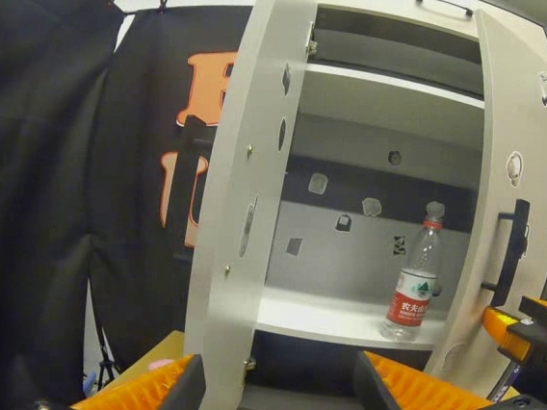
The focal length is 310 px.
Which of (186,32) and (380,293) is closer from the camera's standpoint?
(380,293)

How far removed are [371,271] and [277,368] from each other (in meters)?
0.332

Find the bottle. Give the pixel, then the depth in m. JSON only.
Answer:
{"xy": [416, 287], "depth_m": 0.408}

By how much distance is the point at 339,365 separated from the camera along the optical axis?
61.9cm

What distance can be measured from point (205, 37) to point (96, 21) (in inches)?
17.13

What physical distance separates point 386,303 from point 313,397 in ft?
0.940

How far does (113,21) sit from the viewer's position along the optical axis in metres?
0.873

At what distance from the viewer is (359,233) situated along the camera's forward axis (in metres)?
0.693

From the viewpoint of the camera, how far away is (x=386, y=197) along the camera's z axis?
68.7 cm

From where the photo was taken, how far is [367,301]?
2.064 ft

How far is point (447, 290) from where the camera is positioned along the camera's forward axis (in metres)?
0.670

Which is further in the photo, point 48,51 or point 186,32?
point 186,32

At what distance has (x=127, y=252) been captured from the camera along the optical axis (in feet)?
3.097

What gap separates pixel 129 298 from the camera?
0.953 m

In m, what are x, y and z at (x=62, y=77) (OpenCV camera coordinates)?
(-0.673, -0.462, 0.728)

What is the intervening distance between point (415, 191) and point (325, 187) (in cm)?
21.8

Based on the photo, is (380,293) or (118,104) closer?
(380,293)

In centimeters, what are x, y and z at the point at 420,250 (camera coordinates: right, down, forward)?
(22.2, 7.8, 42.4)
